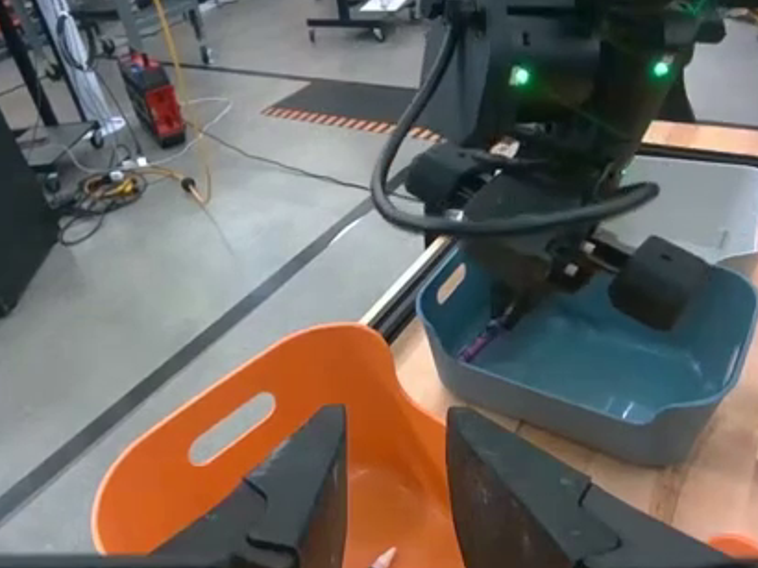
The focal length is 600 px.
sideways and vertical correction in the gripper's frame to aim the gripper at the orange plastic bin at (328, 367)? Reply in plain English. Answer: The alignment correction needed for the orange plastic bin at (328, 367) in the tool frame is 2.0 centimetres left and 9.3 centimetres down.
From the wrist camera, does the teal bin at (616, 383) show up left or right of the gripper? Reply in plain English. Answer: With respect to the fingers, the teal bin at (616, 383) is located on the right.
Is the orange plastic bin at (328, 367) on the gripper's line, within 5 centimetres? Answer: no
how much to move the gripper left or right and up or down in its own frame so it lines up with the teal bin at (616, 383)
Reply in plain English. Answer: To line the gripper up with the teal bin at (616, 383) in its own frame, it should move 19.2 centimetres right and 13.6 centimetres down.
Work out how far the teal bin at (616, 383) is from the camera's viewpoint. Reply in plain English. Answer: Measured from the camera, the teal bin at (616, 383) is 44.5 centimetres away.
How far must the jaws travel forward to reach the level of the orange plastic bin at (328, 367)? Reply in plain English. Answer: The fingertips would come level with the orange plastic bin at (328, 367) after a forward move of 24.1 centimetres.
